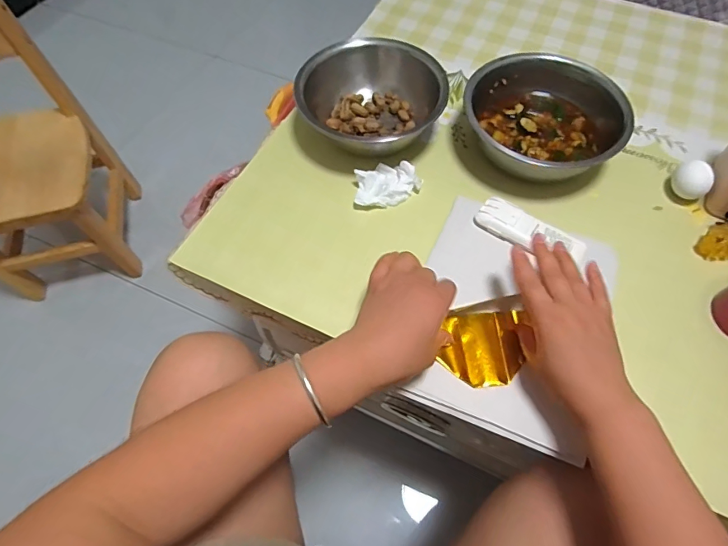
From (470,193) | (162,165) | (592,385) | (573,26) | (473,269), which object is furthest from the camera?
(162,165)

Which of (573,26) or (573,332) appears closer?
(573,332)

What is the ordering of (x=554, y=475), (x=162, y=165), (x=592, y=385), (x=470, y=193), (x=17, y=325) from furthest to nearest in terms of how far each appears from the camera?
(x=162, y=165) > (x=17, y=325) > (x=470, y=193) > (x=554, y=475) > (x=592, y=385)

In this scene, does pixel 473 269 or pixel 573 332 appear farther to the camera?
pixel 473 269

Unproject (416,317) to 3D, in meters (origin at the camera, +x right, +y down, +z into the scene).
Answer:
(0.045, 0.038, 0.375)

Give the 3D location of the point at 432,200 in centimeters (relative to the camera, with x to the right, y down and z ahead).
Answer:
(8.9, -9.3, 55.8)

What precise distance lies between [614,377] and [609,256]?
0.183 metres

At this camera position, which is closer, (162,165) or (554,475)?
(554,475)

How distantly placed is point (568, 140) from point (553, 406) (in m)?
0.359

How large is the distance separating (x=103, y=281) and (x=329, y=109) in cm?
85.2

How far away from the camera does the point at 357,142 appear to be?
54.9 centimetres

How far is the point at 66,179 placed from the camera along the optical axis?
0.880 meters

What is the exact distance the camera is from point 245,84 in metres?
1.508

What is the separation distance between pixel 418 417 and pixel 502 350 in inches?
10.88

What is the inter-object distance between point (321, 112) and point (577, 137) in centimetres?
35.0

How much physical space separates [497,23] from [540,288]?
1.781 ft

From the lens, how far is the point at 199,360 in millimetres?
462

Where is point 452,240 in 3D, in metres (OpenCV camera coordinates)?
(0.105, -0.039, 0.514)

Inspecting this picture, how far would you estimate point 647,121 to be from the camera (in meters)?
0.614

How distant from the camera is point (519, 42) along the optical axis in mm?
699

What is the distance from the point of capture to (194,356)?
1.515 feet

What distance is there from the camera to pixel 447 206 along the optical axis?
1.820ft

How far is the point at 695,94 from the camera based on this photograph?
62.2 cm
